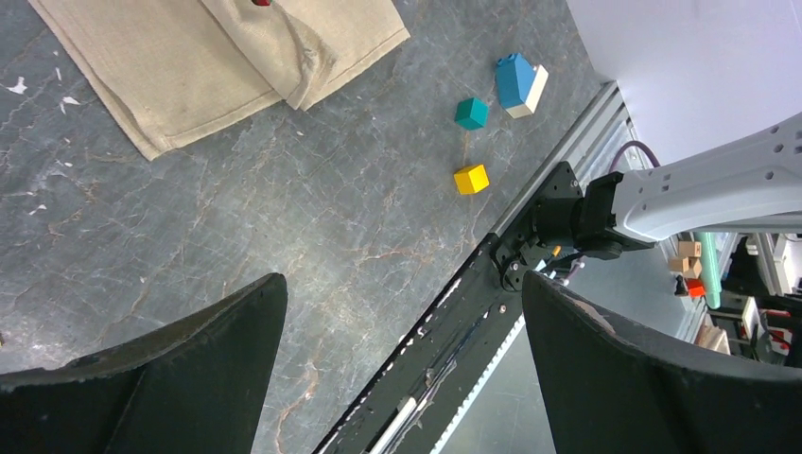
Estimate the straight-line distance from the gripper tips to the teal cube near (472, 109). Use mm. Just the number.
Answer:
346
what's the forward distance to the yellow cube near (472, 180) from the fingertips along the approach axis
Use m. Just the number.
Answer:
0.248
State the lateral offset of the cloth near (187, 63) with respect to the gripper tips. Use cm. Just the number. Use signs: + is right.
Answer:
-16.4
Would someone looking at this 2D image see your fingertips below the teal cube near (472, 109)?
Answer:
Yes.
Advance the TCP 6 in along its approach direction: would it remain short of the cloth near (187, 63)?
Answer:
Yes.
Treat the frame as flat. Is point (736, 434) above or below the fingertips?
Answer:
Below.
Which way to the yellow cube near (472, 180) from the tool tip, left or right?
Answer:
right
